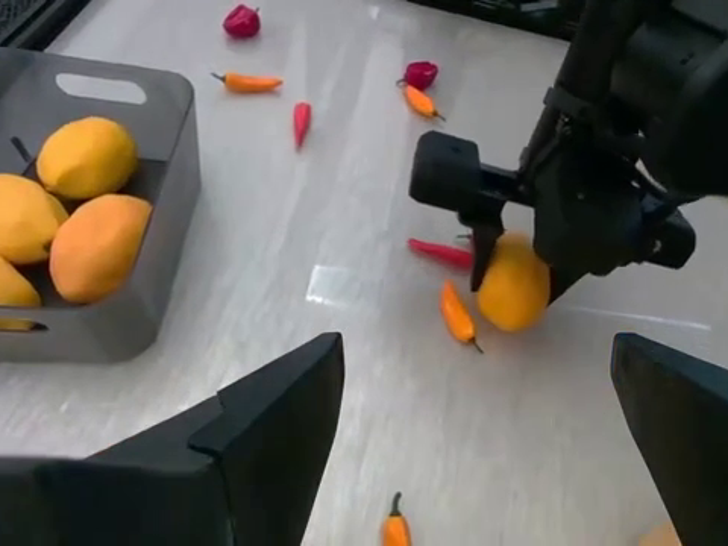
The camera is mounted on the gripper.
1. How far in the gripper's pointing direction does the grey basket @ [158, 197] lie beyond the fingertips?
Approx. 19.0 centimeters
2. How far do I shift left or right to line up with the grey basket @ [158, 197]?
17.5 centimeters left
